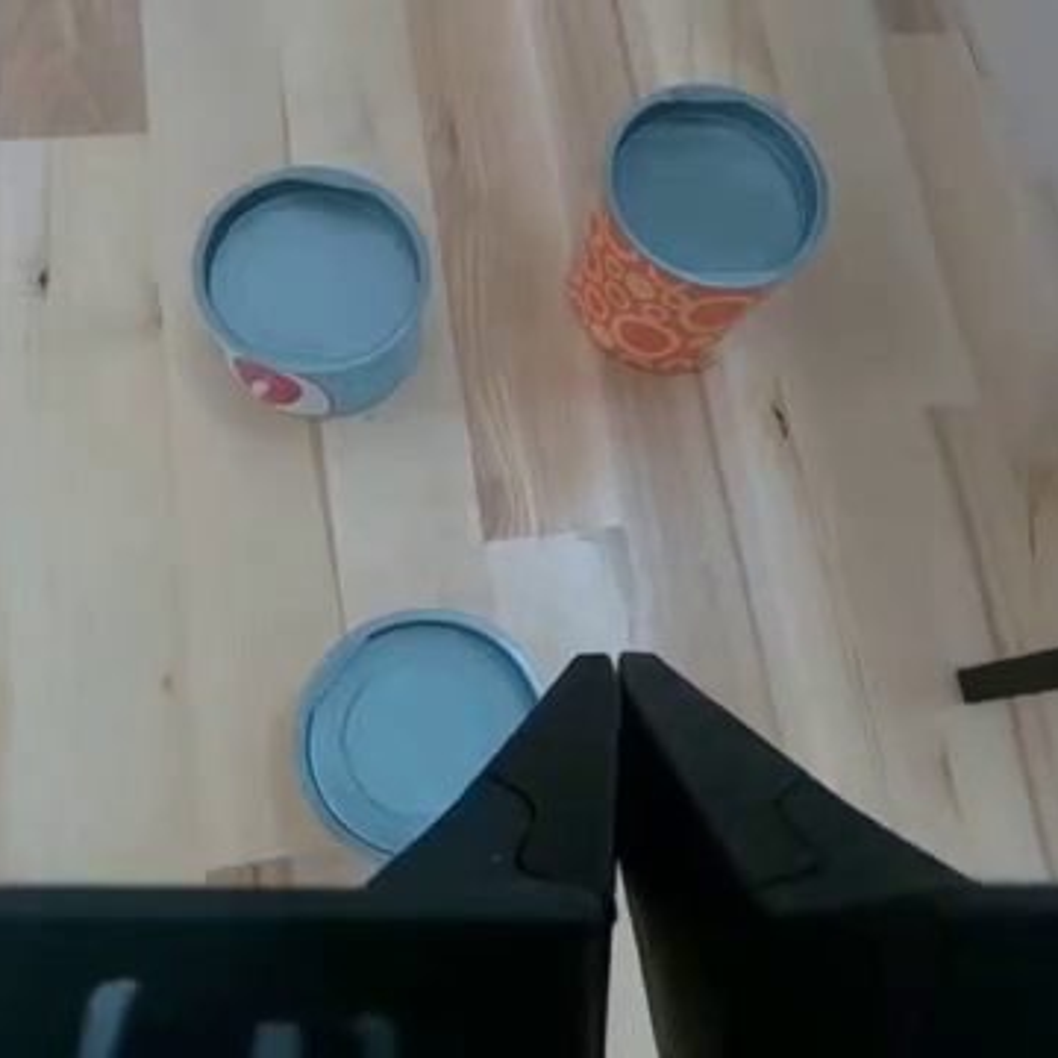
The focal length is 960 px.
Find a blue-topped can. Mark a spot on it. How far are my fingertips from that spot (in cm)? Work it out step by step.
Where the fingertips would meet: pixel (616, 702), depth ≈ 10.9 cm
Blue-topped can: pixel (312, 263), depth ≈ 27.3 cm
Forward = object depth − fingertip depth = 27.3 − 10.9 = 16.4 cm
Right of the fingertips ≈ -7.1 cm
Down from the fingertips ≈ -9.7 cm
Distance = √(forward² + right² + down²) = √(16.4² + (-7.1)² + (-9.7)²) = 20.3 cm
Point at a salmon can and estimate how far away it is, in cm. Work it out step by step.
Position in the image: (718, 195)
Edges: (661, 370), (745, 92)
Apparent span = √((745 − 661)² + (370 − 92)²) = 290 px
Actual span ≈ 8.3 cm
Depth = focal length × actual span ÷ apparent span = 960 × 8.3 ÷ 290 = 27.5 cm
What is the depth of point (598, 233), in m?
0.271
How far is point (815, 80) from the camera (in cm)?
34.8
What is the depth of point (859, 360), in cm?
32.1
